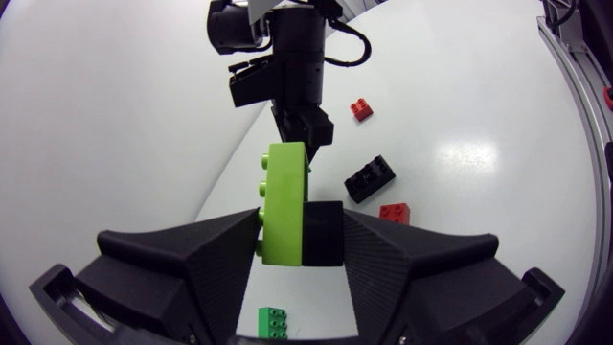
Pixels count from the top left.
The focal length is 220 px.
The camera sees the lime brick near x=284, y=202 at a depth of 105 mm.
Out of point x=465, y=130 and point x=146, y=124, the one further from the camera is point x=146, y=124.
The camera is separated from point x=463, y=188 by 182 mm.
Between the black block near x=323, y=233 and point x=266, y=166, the one more in the foreground is the black block near x=323, y=233.
Relative to the camera, point x=254, y=171 sits at a depth of 541 mm.
The camera sees point x=280, y=284 at a depth of 277 mm.
